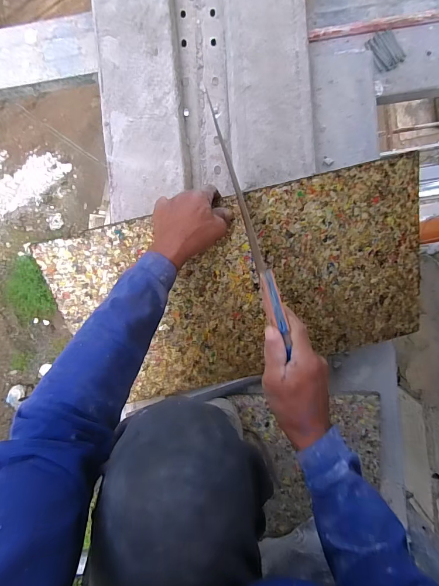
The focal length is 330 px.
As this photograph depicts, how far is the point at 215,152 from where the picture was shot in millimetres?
698

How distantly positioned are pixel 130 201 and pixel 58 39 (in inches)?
19.90

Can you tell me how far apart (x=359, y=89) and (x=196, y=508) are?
2.628 ft

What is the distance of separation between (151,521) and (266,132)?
2.113 ft

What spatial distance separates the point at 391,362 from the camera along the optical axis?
0.682 meters

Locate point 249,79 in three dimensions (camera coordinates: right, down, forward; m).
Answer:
(0.058, -0.411, 0.643)

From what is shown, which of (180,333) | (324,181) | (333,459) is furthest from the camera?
(180,333)

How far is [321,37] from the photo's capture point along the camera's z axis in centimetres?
74.7

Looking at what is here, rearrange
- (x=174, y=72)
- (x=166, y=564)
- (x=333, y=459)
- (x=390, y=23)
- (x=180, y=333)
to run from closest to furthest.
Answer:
(x=166, y=564)
(x=333, y=459)
(x=180, y=333)
(x=174, y=72)
(x=390, y=23)

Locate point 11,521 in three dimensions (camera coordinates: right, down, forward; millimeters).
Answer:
(-134, 147, 215)

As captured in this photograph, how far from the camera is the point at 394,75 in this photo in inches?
29.31

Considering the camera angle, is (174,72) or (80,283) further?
(174,72)

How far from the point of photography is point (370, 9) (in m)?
0.743

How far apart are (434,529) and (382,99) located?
1201 millimetres

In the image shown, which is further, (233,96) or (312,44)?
(312,44)

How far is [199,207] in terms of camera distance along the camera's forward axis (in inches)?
17.11

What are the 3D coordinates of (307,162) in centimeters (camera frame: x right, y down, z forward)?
(17.1, -25.5, 65.1)

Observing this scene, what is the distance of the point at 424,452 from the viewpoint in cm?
103.3

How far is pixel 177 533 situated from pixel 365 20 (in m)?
0.991

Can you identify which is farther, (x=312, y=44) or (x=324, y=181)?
(x=312, y=44)

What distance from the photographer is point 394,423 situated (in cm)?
69.7

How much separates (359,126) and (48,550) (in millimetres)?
805

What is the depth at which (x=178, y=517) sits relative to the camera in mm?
226
